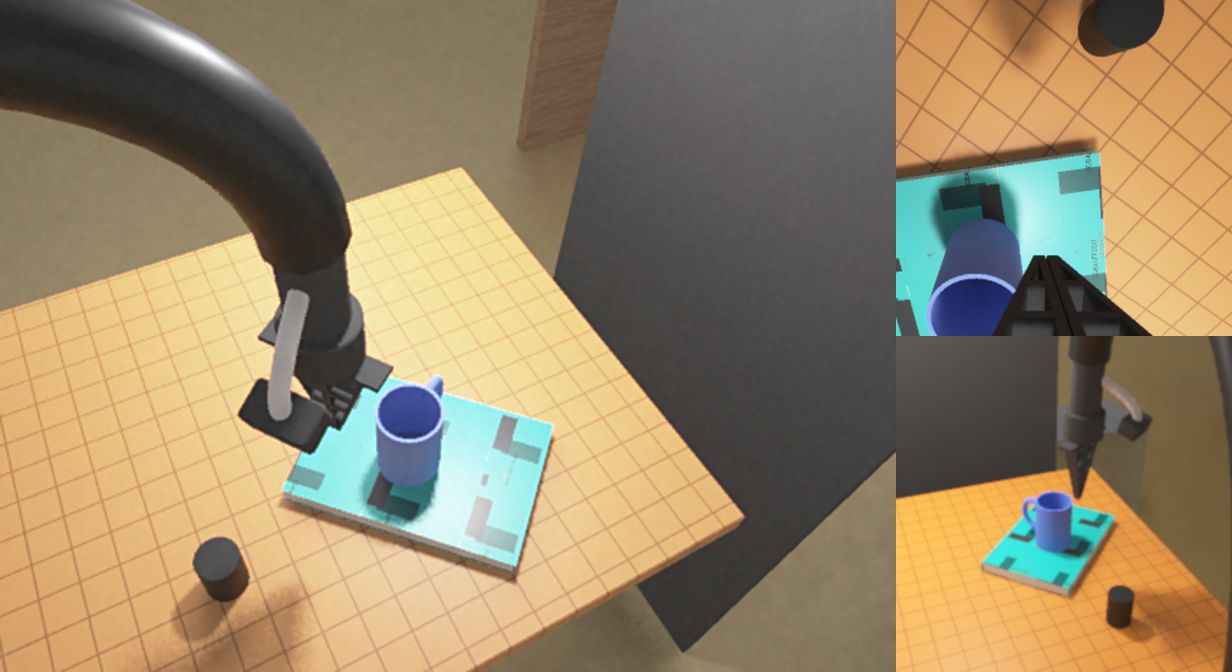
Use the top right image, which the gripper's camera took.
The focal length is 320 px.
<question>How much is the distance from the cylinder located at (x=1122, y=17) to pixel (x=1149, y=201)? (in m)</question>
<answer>Roughly 0.164 m</answer>
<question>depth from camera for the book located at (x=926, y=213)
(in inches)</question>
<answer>Roughly 10.3 in</answer>
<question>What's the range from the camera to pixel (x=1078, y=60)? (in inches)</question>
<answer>Roughly 11.0 in</answer>
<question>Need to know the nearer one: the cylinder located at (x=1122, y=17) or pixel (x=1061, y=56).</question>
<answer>The cylinder located at (x=1122, y=17)</answer>
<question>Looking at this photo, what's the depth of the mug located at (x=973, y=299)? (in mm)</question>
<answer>Roughly 257 mm</answer>
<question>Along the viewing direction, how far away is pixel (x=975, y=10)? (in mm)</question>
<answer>Roughly 255 mm</answer>
